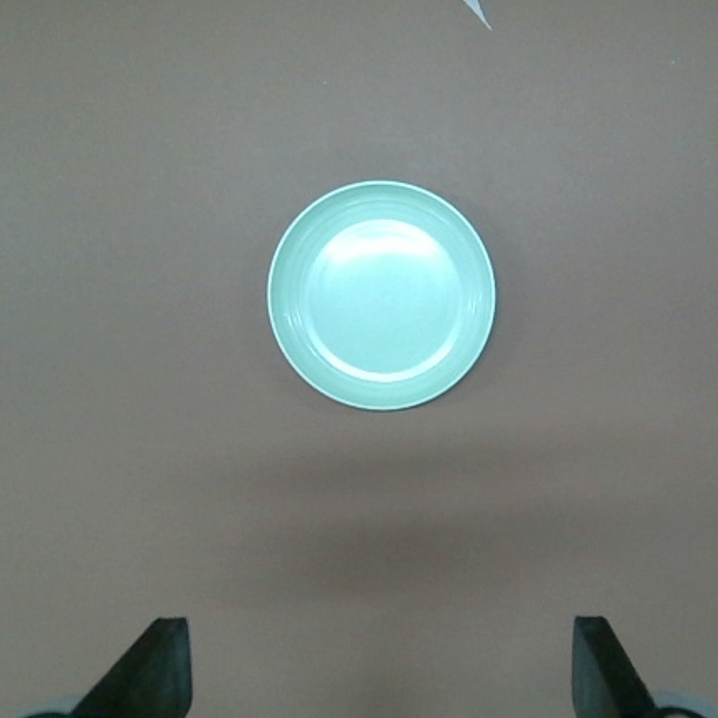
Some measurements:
1. Quick check: width of the green plate at (379, 287)?
about 7.7 inches
